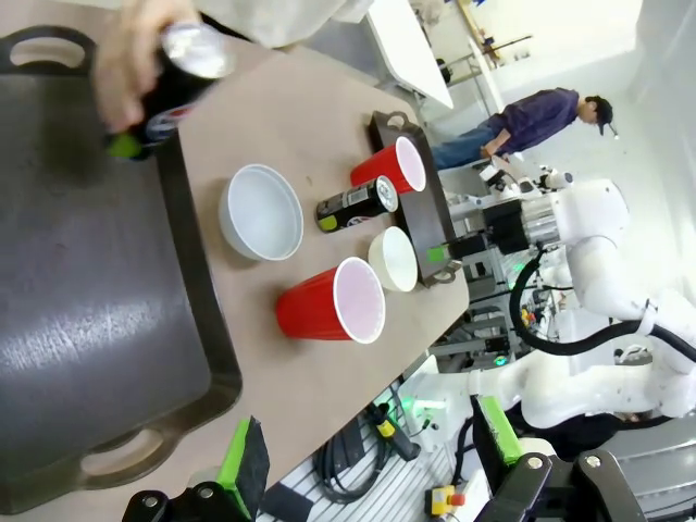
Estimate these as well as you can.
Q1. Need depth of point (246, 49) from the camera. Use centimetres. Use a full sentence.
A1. The range from the camera to point (246, 49) is 53.3 cm.

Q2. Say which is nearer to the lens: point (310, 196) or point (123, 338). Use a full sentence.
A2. Of point (123, 338) and point (310, 196), the one nearer the lens is point (123, 338).

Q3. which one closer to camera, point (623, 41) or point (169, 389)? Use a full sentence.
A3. Comparing point (623, 41) with point (169, 389), the nearer to the camera is point (169, 389).

